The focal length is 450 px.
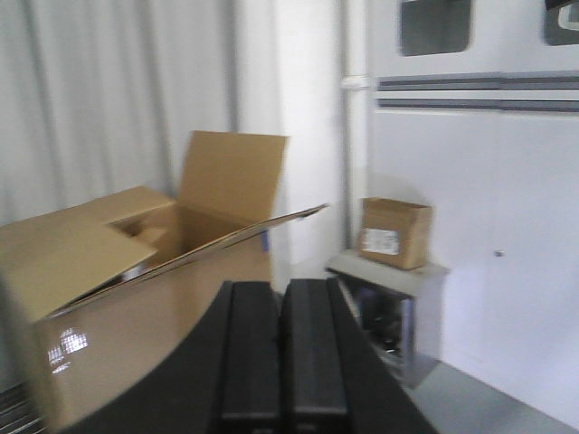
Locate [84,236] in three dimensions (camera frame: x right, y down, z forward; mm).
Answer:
(-453, 91, 1046)

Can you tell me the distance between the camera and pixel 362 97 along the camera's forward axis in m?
1.594

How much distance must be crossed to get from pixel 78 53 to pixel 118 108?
0.612ft

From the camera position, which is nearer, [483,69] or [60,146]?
[483,69]

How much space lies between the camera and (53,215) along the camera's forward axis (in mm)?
1302

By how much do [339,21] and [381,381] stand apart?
1695 millimetres

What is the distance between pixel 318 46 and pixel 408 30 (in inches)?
13.84

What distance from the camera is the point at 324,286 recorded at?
109mm

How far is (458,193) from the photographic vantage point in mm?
1371

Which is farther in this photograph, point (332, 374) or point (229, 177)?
point (229, 177)

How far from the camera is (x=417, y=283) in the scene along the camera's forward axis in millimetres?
1386

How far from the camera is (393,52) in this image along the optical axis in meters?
1.444

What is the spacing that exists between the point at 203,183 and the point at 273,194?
30.6cm

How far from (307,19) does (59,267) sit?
1154mm

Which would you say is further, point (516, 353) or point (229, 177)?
point (516, 353)

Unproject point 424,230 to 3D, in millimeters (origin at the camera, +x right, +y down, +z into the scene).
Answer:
(470, 106, 1453)

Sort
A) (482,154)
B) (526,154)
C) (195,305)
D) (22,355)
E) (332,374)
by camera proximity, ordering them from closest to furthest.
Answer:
(332,374) → (195,305) → (22,355) → (526,154) → (482,154)

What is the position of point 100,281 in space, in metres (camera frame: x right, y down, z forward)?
(-0.320, 0.151, 0.807)

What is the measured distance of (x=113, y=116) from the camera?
1390mm

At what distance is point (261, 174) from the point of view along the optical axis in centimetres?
108.1

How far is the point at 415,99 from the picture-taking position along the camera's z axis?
1.416 m

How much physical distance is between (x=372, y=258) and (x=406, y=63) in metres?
0.642

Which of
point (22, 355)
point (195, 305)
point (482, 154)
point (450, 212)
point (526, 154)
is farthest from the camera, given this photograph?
point (450, 212)
